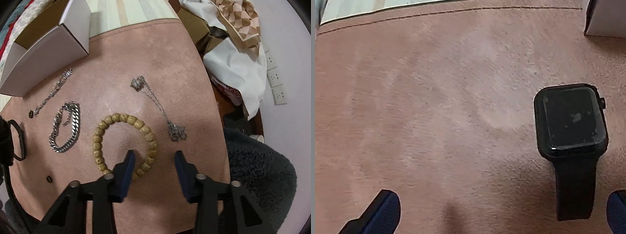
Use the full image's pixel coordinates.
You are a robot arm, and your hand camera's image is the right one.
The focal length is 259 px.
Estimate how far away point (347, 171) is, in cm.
17.9
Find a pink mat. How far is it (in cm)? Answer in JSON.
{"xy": [433, 126], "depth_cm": 17.5}
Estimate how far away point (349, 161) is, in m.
0.180
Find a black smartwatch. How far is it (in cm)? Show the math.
Location: (568, 132)
Edges: (540, 155), (607, 149)
Span in the image = √((607 − 540)² + (155 − 149)²) = 67 px
True span ≈ 3.1 cm
Depth = focal length × true span ÷ span in the image = 259 × 3.1 ÷ 67 = 12.0 cm
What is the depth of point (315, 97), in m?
0.195
